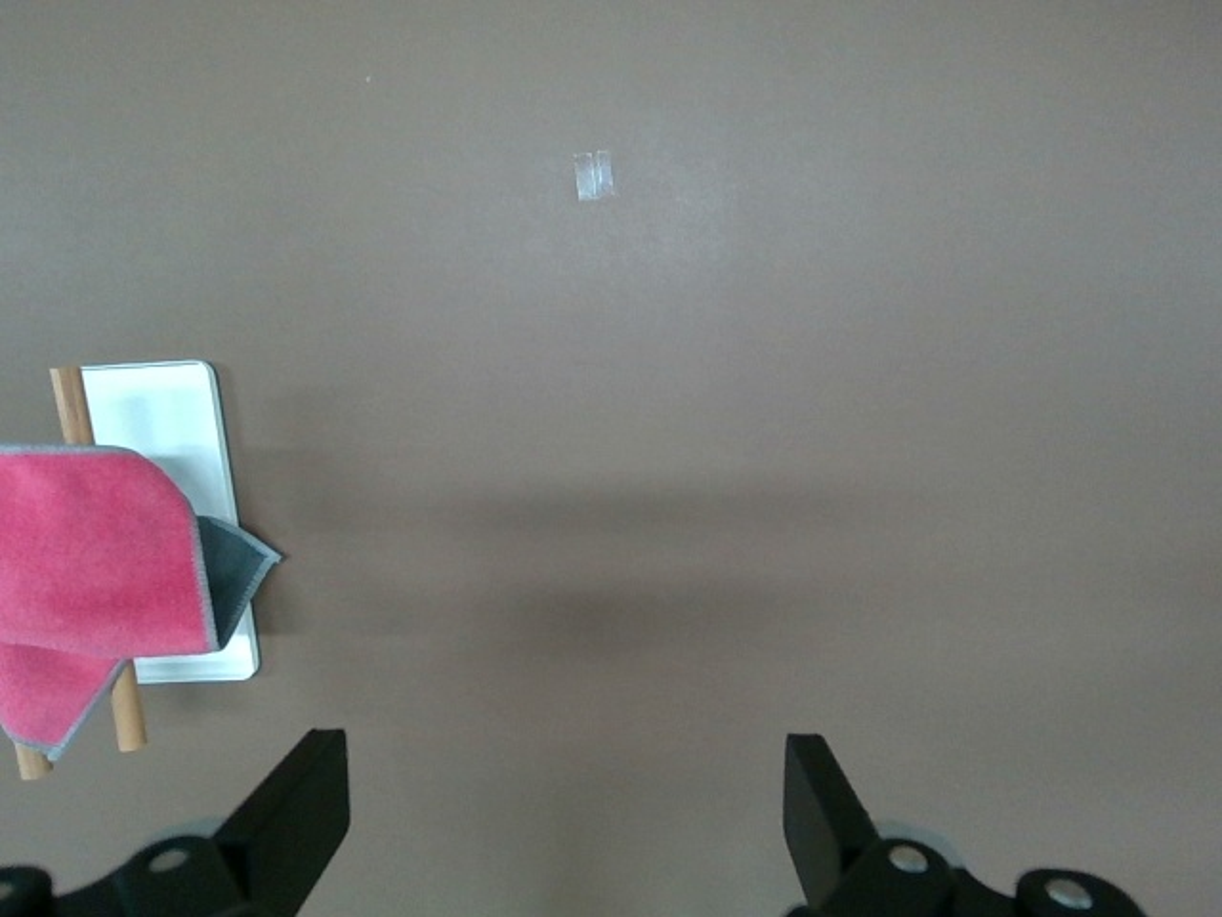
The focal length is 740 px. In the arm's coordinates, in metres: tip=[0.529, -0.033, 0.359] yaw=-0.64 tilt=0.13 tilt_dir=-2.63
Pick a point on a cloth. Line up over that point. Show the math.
Cloth: pixel (117, 577)
Spot straight below the gripper: (629, 449)
Gap right in the image ≈ -0.304 m
Gap up in the image ≈ -0.053 m
Image right, in the arm's axes = (cos(yaw), sin(yaw)) = (cos(-0.64), sin(-0.64)) = (0.802, -0.597)
Image up, in the arm's axes = (-sin(yaw), cos(yaw)) = (0.597, 0.802)
Move = gap right × image right + gap up × image up = -0.304 × (0.802, -0.597) + (-0.053) × (0.597, 0.802) = (-0.275, 0.139) m
Goal = tip + move = (0.529, -0.033) + (-0.275, 0.139) = (0.254, 0.106) m
Distance to move = √((-0.275)² + 0.139²) = 0.308 m
Lined up to begin with (within 0.02 m)? 0.308 ≥ 0.02, so no
